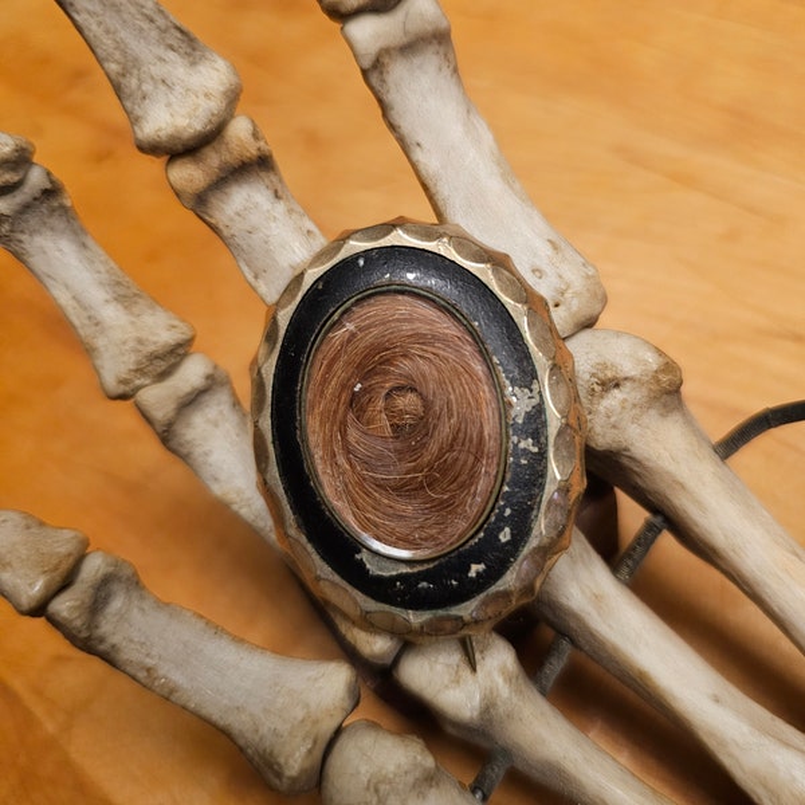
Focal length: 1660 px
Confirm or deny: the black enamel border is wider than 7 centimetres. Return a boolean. False
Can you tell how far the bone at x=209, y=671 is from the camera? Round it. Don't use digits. Eighteen centimetres.
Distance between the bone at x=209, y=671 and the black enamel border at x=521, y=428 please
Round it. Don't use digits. Five centimetres.
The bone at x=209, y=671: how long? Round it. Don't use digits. Three centimetres.
